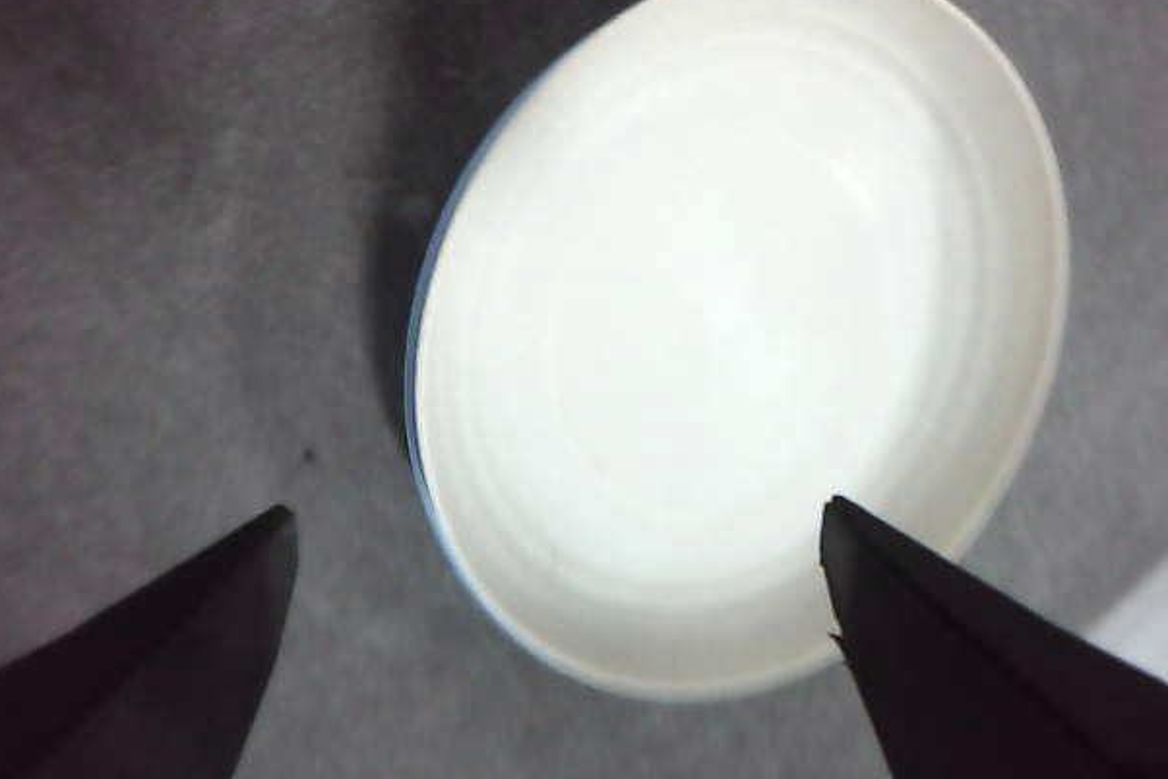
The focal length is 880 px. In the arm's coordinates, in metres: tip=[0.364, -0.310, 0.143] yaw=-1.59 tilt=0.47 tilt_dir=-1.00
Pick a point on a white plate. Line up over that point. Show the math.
White plate: pixel (742, 314)
Going straight down, the gripper lands at: (419, 408)
Error right in the image ~ 0.103 m
Error up in the image ~ 0.016 m
Image right, in the arm's axes = (cos(yaw), sin(yaw)) = (cos(-1.59), sin(-1.59)) = (-0.019, -1.000)
Image up, in the arm's axes = (-sin(yaw), cos(yaw)) = (1.000, -0.019)
Move = error right * image right + error up * image up = 0.103 * (-0.019, -1.000) + 0.016 * (1.000, -0.019) = (0.014, -0.103) m
New position = tip + move = (0.364, -0.310) + (0.014, -0.103) = (0.378, -0.413) m
Distance to move = sqrt(0.014**2 + (-0.103)**2) = 0.104 m
Lined up already (within 0.02 m)? 0.104 >= 0.02, so no
